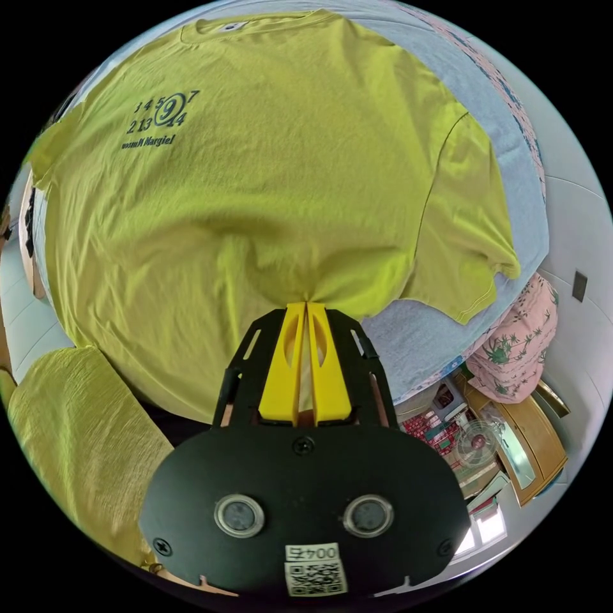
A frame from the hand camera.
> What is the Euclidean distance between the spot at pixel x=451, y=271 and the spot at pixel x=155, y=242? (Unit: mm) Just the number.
361
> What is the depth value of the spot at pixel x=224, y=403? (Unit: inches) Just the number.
2.4
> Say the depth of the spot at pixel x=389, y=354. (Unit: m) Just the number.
0.251
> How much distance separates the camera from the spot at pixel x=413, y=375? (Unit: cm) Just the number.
28.6
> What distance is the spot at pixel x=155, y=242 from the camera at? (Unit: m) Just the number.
0.142
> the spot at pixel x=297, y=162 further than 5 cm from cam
Yes.
